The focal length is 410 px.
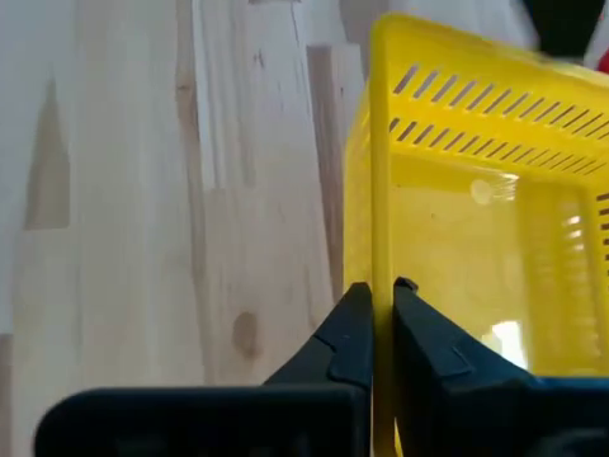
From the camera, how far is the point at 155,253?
30.3 centimetres

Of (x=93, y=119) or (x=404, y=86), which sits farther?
(x=93, y=119)

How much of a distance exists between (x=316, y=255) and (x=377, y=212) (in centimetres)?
20.4

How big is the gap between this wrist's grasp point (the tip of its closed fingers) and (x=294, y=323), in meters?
0.20

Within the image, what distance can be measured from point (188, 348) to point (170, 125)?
0.17m

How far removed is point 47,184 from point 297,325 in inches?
8.09

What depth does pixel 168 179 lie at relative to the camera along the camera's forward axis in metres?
0.31

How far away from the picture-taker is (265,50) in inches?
13.16

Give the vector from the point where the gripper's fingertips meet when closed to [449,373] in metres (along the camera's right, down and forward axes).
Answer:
(0.002, 0.003, -0.048)

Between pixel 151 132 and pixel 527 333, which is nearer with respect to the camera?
pixel 527 333

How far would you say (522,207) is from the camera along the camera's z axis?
8.04 inches

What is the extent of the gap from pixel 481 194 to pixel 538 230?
0.04 m

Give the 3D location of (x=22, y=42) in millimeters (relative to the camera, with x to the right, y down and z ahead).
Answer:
(-212, -140, 328)

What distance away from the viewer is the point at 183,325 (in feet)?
0.97

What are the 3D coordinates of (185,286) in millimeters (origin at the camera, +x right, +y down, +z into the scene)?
(-83, 41, 300)

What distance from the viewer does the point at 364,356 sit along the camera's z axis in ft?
0.22

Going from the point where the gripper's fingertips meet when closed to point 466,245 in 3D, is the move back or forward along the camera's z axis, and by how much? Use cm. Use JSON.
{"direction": "forward", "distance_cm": 8.4}

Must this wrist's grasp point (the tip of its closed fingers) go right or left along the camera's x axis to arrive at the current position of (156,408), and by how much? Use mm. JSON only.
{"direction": "left", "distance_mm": 32}

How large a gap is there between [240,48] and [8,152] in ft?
0.61

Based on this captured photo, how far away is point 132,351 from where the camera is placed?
0.29m

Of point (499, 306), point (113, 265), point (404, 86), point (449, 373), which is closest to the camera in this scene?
point (449, 373)

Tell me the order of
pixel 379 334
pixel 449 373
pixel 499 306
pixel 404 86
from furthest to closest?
pixel 499 306
pixel 404 86
pixel 379 334
pixel 449 373

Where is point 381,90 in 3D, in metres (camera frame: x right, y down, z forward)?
(0.023, -0.041, 0.120)

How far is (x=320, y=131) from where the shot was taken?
324 millimetres

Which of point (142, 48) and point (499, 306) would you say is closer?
point (499, 306)

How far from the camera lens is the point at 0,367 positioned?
0.29 meters

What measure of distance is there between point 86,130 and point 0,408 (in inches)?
7.72
